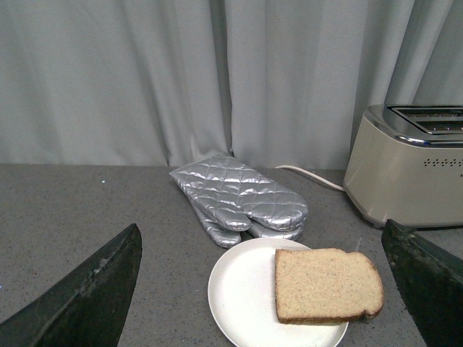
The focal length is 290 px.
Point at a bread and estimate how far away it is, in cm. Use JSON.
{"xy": [330, 285], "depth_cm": 39.3}
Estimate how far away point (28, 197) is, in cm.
57.2
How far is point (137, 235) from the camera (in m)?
0.093
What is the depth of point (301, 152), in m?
0.668
